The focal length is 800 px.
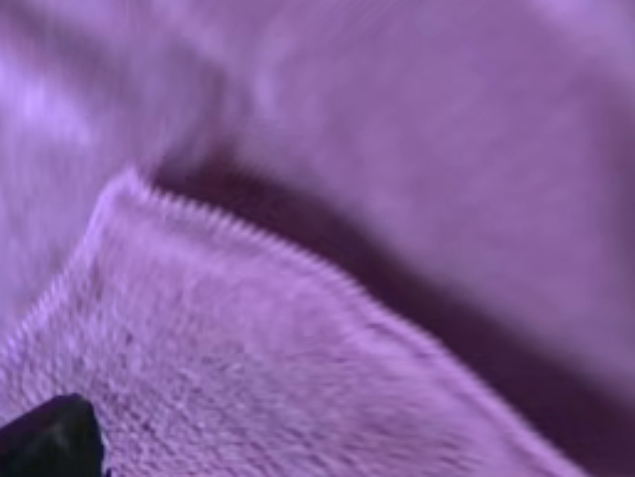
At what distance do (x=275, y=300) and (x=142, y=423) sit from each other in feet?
0.171

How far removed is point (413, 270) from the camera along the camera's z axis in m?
0.215

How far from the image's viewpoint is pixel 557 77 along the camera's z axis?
0.201 m

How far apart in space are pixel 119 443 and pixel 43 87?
4.10 inches

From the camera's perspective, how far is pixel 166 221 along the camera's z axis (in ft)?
0.767

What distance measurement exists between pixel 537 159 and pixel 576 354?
52 mm

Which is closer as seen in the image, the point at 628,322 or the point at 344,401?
the point at 628,322

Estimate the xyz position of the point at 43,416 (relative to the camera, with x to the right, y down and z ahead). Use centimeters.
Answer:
(-2.8, 1.9, 9.2)

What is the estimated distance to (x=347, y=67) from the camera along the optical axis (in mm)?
218

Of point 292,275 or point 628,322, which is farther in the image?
point 292,275

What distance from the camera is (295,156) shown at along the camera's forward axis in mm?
223

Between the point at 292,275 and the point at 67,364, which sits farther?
the point at 67,364

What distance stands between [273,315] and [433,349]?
1.77 inches

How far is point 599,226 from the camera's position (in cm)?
20.0

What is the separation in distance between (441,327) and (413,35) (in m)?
0.078

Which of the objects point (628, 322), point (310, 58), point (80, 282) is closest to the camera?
point (628, 322)

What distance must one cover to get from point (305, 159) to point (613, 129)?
3.28 inches

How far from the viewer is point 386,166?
0.707 feet

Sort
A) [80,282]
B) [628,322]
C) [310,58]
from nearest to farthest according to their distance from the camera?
1. [628,322]
2. [310,58]
3. [80,282]

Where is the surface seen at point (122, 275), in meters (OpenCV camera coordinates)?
(-0.054, 0.010, 0.239)

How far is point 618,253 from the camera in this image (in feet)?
0.653

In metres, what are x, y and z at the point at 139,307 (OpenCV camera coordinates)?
(-0.049, 0.019, 0.237)

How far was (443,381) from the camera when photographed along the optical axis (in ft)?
0.700
